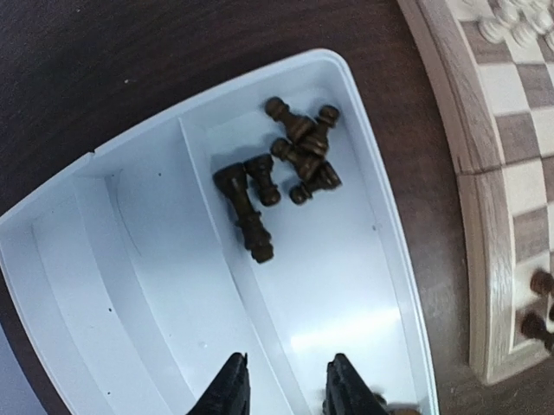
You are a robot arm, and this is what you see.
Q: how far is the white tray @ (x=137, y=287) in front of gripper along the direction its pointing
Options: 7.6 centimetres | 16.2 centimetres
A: 7.6 centimetres
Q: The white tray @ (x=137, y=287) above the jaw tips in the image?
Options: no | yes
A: yes
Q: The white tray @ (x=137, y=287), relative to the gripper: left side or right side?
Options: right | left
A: left
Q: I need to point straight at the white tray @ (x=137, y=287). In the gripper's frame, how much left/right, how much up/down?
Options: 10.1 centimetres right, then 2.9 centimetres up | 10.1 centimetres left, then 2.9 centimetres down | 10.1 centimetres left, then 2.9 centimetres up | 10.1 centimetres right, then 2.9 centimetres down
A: 10.1 centimetres left, then 2.9 centimetres down
